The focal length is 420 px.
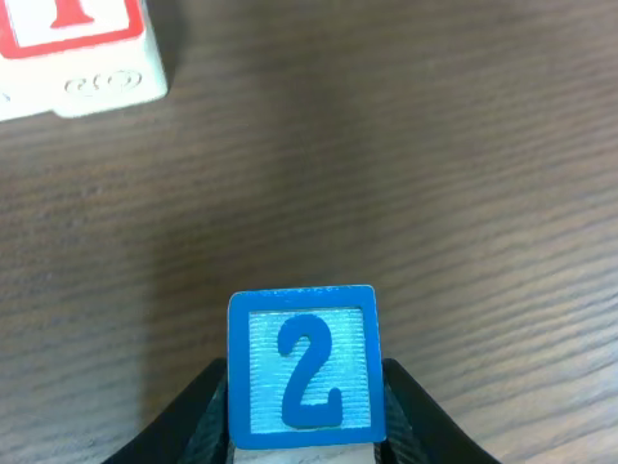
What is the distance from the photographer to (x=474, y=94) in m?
0.133

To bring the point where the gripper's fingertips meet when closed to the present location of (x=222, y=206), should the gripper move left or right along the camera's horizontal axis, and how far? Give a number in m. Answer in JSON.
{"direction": "left", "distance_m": 0.022}

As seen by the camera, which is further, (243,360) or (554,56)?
(554,56)

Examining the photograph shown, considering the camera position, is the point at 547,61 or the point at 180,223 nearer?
the point at 180,223

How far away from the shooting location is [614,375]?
132 millimetres

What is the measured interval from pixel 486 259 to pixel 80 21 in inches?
4.80

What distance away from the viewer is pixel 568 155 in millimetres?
137

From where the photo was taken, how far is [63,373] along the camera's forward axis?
0.105 meters

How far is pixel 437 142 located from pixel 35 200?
0.115 meters

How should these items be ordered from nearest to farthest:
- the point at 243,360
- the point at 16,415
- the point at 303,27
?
the point at 243,360
the point at 16,415
the point at 303,27

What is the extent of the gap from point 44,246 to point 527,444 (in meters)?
0.148

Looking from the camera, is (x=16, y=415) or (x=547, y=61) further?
(x=547, y=61)

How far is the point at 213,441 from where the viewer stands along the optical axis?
0.074m

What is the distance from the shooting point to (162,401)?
109 mm

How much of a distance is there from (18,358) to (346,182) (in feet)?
0.324

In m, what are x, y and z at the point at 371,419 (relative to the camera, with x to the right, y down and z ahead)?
(0.012, 0.036, 0.080)

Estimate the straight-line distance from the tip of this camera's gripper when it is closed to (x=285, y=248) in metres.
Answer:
0.038

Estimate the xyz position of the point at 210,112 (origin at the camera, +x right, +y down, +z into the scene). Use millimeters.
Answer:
(-28, -34, 119)

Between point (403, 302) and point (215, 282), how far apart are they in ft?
0.178

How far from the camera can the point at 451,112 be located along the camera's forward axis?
13.1 cm

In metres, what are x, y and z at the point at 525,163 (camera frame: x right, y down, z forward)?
(0.069, -0.022, 0.134)

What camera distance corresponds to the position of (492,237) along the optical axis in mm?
129

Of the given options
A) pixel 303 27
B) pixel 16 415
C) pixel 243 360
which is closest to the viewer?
pixel 243 360

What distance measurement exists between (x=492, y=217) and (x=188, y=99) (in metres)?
0.097

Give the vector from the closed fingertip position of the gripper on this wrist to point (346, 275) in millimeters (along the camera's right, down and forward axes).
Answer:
(13, -21, 25)

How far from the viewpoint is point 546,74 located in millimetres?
139

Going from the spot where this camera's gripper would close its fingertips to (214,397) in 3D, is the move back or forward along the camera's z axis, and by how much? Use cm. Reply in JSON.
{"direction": "back", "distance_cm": 2.1}
